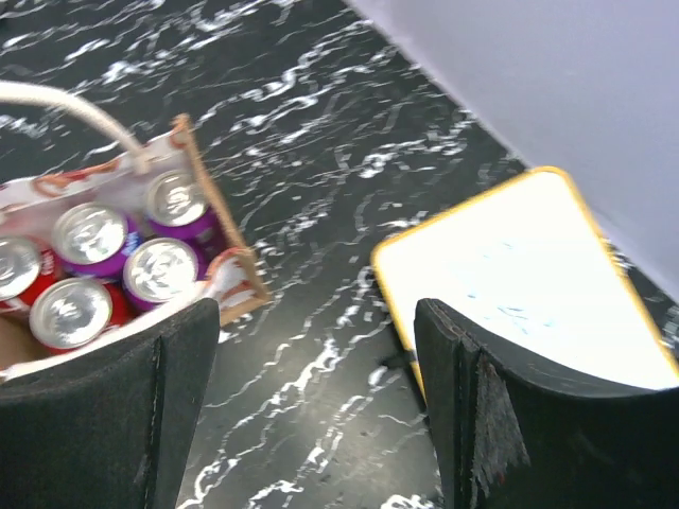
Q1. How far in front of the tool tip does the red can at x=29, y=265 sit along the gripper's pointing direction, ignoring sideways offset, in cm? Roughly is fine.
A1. 12 cm.

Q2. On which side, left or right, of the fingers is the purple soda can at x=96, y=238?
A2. Left.

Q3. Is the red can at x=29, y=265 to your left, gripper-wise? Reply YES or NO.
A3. YES.

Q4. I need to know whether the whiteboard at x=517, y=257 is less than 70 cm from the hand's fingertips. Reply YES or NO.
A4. YES.

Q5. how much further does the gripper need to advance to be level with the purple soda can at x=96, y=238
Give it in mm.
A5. 147 mm.

